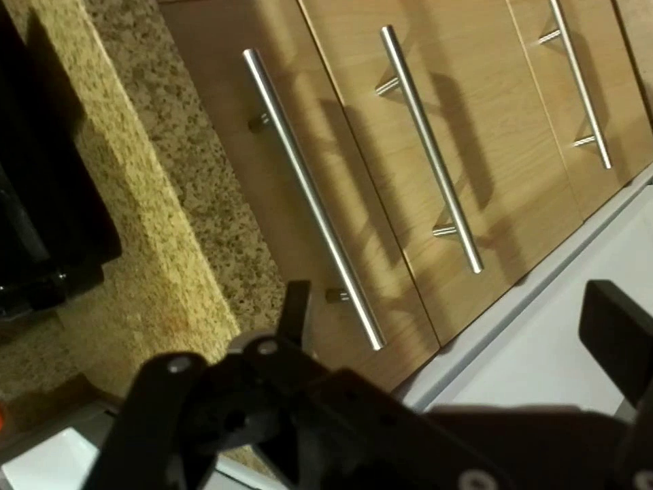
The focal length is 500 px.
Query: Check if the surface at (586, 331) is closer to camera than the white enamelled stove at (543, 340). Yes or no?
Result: yes
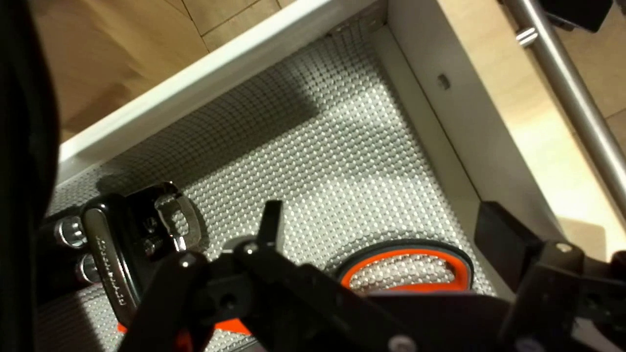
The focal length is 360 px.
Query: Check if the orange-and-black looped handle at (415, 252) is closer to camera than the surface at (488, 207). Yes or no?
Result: no
